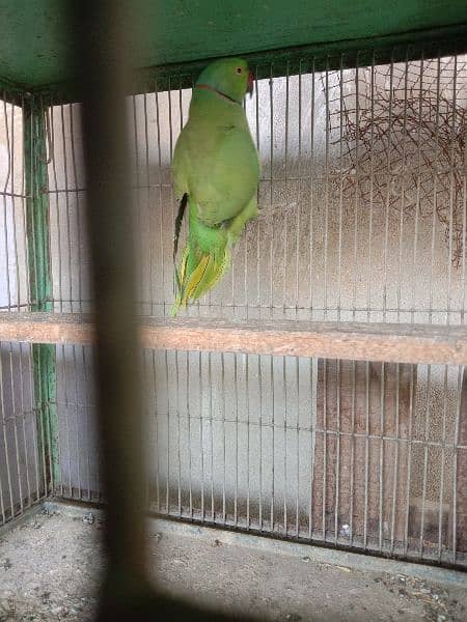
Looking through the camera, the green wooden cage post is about 92.2 cm away.
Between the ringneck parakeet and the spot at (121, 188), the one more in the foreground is the spot at (121, 188).
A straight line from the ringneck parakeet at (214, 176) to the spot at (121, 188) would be 31.1 cm long.
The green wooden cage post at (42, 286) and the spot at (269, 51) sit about 41.4 cm from each other.
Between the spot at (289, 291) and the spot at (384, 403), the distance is 18.4 cm.
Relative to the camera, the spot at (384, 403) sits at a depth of 81.7 cm.
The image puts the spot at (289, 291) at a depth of 89.2 cm.
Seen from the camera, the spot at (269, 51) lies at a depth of 75.9 cm.
